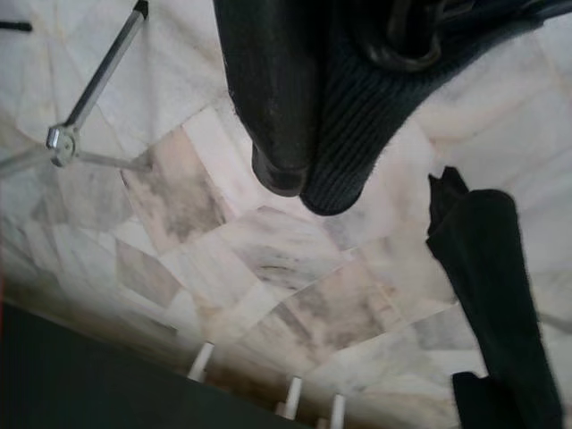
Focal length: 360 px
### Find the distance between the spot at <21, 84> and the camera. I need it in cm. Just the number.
98.9

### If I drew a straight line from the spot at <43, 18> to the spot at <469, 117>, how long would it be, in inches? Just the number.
40.8

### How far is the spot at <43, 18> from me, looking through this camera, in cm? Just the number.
87.4

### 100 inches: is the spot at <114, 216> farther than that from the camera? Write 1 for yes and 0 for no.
0

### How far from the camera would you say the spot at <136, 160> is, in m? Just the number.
1.045

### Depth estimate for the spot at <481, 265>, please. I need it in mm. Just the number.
383

